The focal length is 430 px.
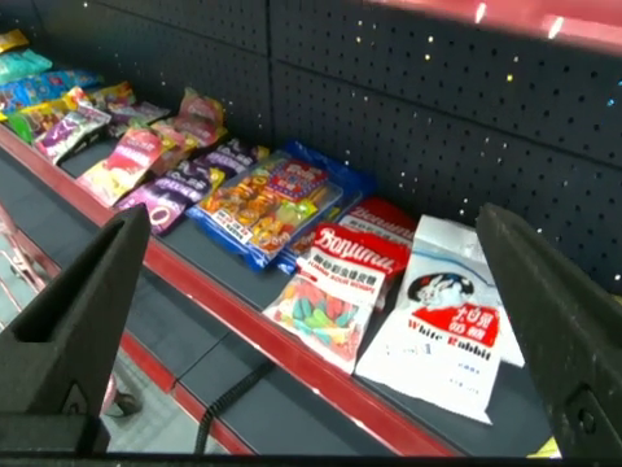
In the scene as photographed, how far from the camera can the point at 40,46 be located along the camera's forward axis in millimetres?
1131

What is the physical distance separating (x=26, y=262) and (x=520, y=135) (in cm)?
108.2

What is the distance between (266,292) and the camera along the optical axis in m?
0.550

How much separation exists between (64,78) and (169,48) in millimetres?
329

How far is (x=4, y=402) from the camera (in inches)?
2.45

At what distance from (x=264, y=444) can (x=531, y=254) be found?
2.664ft

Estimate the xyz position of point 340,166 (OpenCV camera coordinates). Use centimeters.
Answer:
(4.6, -10.5, 68.5)

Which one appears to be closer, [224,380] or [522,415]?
[522,415]

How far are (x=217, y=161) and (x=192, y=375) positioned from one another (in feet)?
1.516

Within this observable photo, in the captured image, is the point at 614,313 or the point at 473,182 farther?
the point at 473,182

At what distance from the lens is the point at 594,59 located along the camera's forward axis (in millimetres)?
441

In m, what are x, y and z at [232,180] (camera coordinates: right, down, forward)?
(-0.122, -0.082, 0.665)

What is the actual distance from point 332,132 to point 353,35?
0.158 metres

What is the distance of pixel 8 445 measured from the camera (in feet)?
0.188

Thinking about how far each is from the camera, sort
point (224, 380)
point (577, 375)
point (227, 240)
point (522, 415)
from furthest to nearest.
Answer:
point (224, 380) > point (227, 240) > point (522, 415) > point (577, 375)

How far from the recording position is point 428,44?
523 mm

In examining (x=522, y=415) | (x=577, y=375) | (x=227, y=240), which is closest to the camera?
(x=577, y=375)

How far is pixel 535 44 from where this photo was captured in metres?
0.461

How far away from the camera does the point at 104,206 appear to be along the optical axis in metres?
0.669

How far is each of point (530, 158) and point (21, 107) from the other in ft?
3.072

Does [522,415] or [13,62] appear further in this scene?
[13,62]

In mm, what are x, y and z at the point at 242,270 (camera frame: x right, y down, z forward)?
(-91, 50, 571)

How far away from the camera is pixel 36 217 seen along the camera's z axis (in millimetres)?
1178
